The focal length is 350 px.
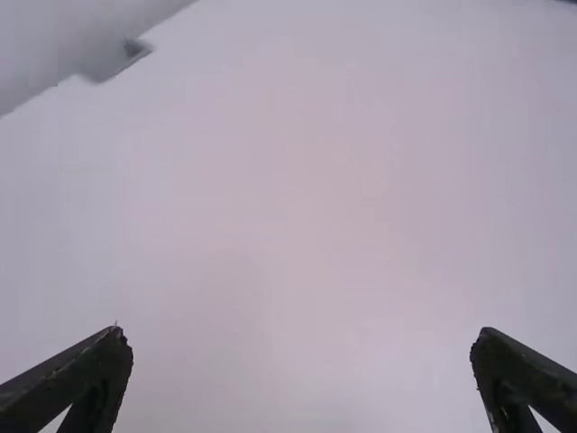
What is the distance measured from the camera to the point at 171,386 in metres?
0.176

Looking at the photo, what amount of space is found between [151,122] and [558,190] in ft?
1.007

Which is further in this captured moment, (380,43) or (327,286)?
(380,43)

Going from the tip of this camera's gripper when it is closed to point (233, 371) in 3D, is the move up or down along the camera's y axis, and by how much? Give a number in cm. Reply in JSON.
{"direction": "down", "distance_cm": 4.3}

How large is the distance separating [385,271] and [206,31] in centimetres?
29.6

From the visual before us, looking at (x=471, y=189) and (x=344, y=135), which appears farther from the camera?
(x=344, y=135)

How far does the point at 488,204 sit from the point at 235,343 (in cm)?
18.7

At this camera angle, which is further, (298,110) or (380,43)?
(380,43)

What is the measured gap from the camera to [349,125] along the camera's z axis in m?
0.277

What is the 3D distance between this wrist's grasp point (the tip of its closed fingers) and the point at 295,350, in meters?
0.098

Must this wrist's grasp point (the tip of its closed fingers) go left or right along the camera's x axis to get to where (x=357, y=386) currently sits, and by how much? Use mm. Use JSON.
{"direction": "right", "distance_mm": 30}

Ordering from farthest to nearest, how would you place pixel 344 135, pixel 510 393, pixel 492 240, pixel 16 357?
pixel 344 135
pixel 492 240
pixel 16 357
pixel 510 393

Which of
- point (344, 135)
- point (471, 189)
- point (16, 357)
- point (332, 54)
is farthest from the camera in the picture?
point (332, 54)

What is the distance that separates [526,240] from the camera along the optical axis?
224 mm

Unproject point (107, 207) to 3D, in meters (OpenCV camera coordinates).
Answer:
(-0.127, -0.009, 0.235)

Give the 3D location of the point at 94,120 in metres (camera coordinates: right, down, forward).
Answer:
(-0.162, -0.080, 0.280)

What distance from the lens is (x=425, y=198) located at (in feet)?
0.789

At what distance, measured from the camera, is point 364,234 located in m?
0.225

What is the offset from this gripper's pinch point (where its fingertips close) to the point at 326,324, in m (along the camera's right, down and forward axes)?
(0.016, 0.023, 0.099)

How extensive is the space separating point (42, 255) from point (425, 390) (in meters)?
0.234

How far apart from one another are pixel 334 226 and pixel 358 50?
197mm

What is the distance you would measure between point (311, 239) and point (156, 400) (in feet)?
0.397

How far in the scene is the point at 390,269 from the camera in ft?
0.695

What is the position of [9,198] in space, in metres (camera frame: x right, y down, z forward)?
(-0.196, -0.014, 0.238)

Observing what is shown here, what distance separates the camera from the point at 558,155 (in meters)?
0.262

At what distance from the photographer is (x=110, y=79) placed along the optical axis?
308 millimetres

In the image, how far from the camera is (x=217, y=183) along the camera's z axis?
24.6 cm
